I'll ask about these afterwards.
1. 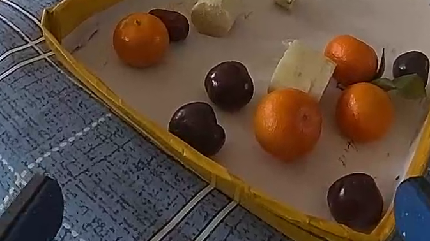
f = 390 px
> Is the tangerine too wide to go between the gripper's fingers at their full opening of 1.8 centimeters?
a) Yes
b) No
a) Yes
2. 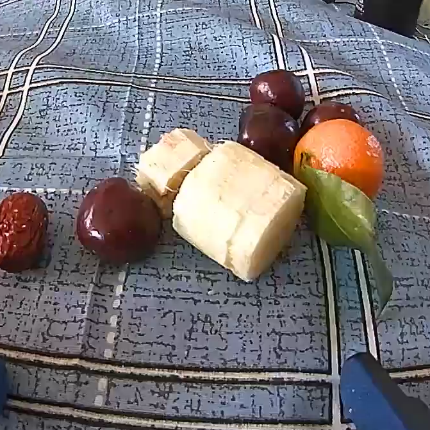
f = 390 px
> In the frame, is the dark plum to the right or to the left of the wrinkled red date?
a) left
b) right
b) right
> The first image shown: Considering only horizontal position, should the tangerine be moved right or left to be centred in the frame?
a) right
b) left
b) left
